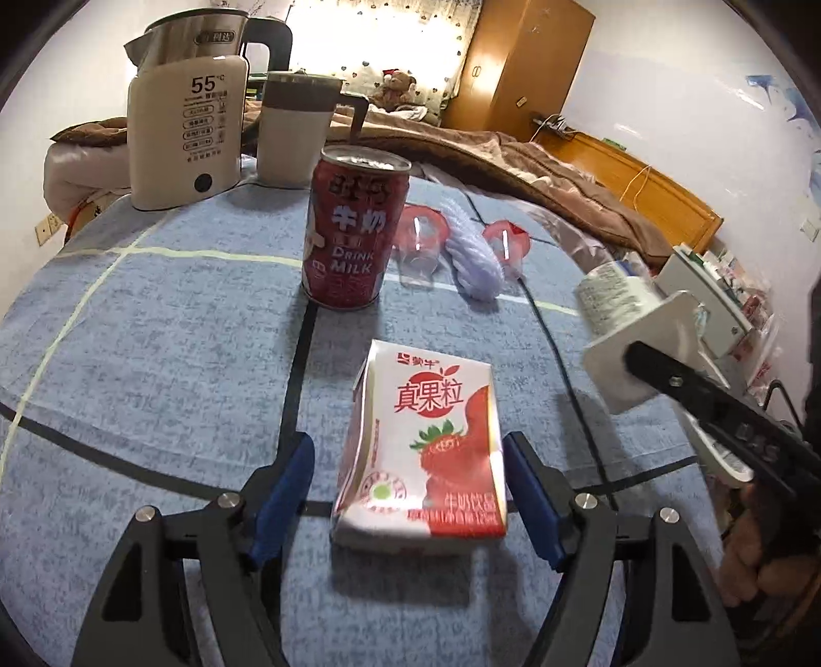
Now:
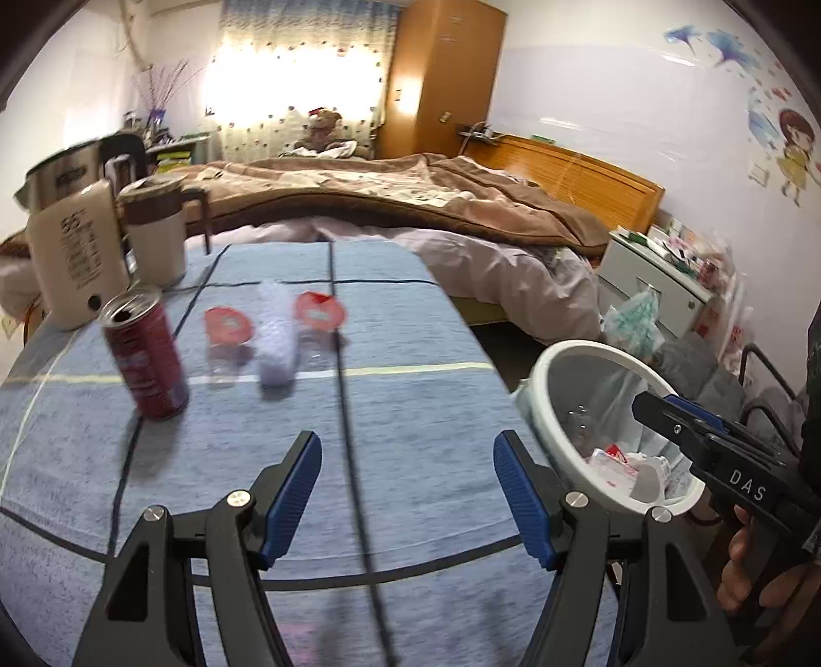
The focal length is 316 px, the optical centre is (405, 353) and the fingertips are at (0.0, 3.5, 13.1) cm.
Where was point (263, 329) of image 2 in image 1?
[470, 241]
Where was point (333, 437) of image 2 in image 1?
[550, 356]
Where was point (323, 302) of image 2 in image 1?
[516, 234]
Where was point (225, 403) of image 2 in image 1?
[431, 305]
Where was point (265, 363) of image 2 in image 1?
[486, 272]
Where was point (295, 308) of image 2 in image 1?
[481, 233]
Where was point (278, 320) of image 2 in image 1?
[477, 237]
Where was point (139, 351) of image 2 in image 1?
[378, 210]
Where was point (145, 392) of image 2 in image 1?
[352, 267]
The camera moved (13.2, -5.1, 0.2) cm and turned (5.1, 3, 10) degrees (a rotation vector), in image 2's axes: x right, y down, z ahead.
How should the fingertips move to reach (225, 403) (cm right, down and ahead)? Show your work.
In image 1: (431, 305)
Lens distortion: too large to triangulate
Depth by eye ~ 20.1 cm
Right of the camera ~ -13.1 cm
Down from the camera ~ 3.6 cm
From the fingertips = (right, down, depth) - fingertips = (-13.1, 3.6, 20.1) - (0.0, 3.5, 13.1) = (-13.1, 0.1, 7.0) cm
Is that point where the fingertips would close? no
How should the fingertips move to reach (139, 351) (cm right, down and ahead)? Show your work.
In image 1: (378, 210)
Lens distortion: too large to triangulate
Depth by eye ~ 14.2 cm
Right of the camera ~ -16.3 cm
Down from the camera ~ -0.1 cm
From the fingertips = (right, down, depth) - fingertips = (-16.3, -0.1, 14.2) - (0.0, 3.5, 13.1) = (-16.3, -3.6, 1.1) cm
Is that point where the fingertips would close? no
